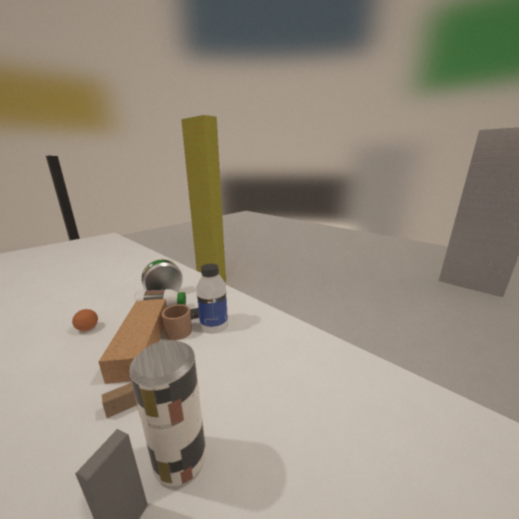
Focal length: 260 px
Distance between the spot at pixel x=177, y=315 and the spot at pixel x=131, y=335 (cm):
9.6
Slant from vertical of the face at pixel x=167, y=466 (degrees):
0
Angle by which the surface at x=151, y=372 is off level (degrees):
0
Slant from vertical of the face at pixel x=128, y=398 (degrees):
1
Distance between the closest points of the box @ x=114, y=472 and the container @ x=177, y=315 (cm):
22.7
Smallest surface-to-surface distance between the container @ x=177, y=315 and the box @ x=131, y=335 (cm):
0.5
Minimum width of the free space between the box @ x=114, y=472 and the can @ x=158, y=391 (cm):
1.6
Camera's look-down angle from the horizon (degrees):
21
